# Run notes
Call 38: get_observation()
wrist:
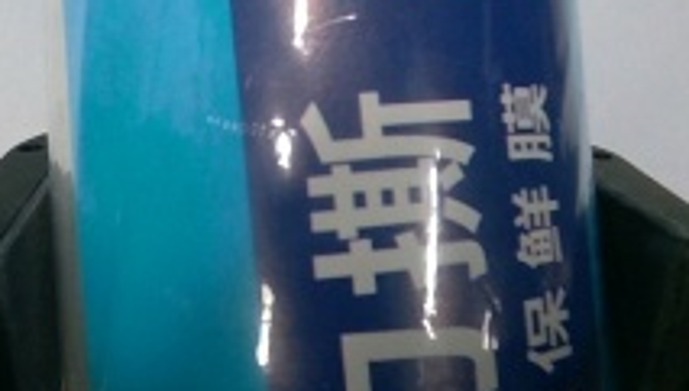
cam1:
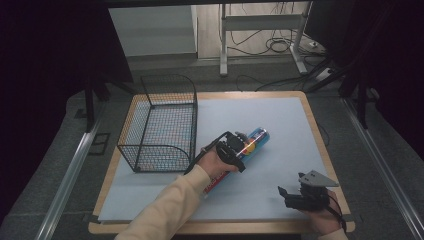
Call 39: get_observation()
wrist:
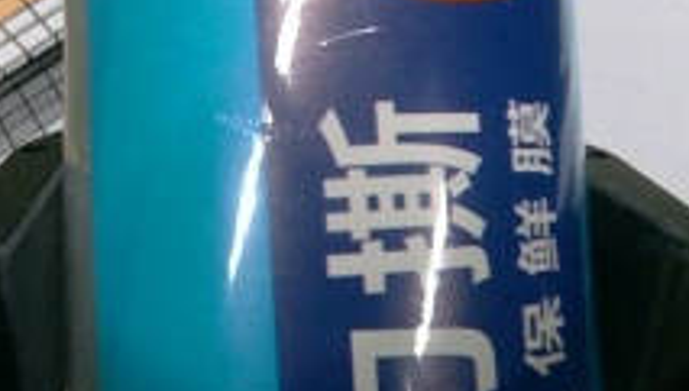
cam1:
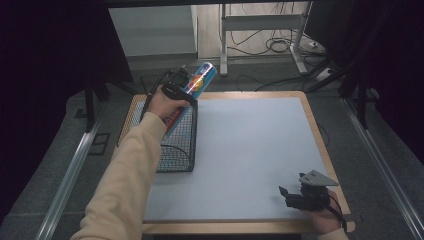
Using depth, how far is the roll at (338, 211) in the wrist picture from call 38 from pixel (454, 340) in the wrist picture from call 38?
1.7 cm.
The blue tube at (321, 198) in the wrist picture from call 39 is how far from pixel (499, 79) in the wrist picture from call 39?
2.3 cm.
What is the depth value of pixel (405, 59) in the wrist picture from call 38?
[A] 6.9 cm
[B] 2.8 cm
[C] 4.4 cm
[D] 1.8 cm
A
